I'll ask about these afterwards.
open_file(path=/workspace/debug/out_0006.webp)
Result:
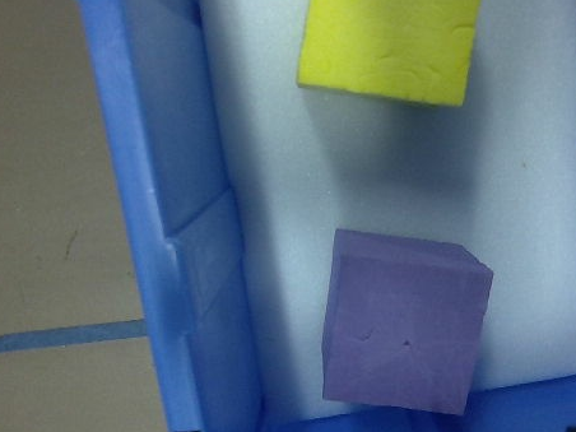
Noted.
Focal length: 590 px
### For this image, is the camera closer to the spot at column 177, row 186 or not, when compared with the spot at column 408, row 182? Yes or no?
yes

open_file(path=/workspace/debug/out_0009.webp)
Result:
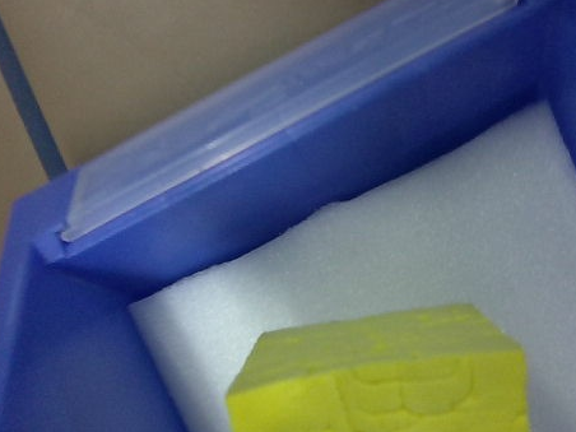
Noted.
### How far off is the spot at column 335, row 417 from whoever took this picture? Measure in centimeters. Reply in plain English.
Looks like 12.4 centimeters.

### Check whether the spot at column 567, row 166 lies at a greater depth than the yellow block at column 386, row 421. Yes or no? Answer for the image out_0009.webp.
yes

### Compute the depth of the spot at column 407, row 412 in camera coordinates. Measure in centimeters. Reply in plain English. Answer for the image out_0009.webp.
I'd say 12.3 centimeters.

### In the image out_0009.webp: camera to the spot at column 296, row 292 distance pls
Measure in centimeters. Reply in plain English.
It's roughly 23.8 centimeters from the lens.

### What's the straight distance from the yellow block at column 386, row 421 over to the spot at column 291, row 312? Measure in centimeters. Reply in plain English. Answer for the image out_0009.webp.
Just about 11.5 centimeters.

